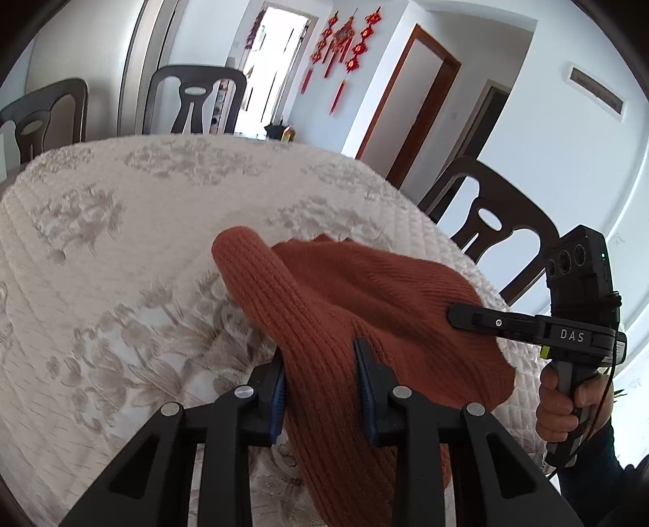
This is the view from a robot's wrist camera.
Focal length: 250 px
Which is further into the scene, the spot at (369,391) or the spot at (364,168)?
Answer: The spot at (364,168)
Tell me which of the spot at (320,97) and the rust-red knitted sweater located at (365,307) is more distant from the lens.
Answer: The spot at (320,97)
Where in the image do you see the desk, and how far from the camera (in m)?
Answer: (121,251), 0.173 meters
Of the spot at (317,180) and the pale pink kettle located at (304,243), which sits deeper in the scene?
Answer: The camera can't see the pale pink kettle from here.
